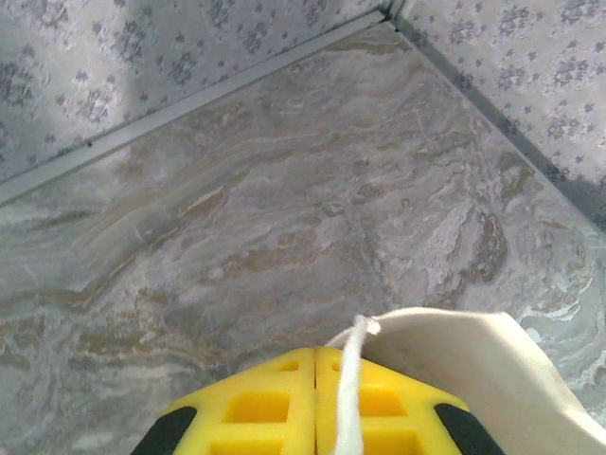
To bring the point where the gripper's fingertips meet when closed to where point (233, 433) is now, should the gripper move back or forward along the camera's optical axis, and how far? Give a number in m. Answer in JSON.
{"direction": "back", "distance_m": 0.035}

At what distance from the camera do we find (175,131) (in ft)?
1.54

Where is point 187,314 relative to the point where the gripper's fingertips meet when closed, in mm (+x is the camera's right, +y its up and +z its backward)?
(-127, -56, -298)

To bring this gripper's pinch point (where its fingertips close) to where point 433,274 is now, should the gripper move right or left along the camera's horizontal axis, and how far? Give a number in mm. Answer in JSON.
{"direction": "right", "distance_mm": 160}

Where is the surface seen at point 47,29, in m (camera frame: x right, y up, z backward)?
(-0.227, 0.173, -0.321)

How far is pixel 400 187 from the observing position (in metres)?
0.51

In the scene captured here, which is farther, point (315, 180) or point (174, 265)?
point (315, 180)

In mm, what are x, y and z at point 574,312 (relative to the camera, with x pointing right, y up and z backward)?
(365, -115, -502)

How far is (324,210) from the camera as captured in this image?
18.64 inches

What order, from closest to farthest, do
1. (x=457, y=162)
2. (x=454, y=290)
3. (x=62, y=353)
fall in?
(x=62, y=353), (x=454, y=290), (x=457, y=162)

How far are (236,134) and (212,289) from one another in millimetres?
207

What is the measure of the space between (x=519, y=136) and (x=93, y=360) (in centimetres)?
71.2

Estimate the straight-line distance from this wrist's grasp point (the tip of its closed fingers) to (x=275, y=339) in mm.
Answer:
322

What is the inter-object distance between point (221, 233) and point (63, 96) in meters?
0.21

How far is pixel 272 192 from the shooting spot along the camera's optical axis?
18.35 inches

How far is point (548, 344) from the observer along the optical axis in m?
0.47

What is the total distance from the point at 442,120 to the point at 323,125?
0.656ft

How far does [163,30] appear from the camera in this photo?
0.40 m

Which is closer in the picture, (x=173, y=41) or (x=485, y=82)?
(x=173, y=41)

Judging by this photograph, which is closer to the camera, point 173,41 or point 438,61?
point 173,41

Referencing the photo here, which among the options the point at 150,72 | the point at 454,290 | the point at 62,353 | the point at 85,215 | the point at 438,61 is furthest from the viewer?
the point at 438,61

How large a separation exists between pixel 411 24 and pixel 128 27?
1.724 ft

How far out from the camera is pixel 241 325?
39.9 cm

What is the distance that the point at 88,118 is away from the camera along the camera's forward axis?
0.42 meters

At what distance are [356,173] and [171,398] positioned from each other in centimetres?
34.4

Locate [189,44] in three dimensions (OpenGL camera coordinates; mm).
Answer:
(-141, 220, -441)

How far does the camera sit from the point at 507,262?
508 mm
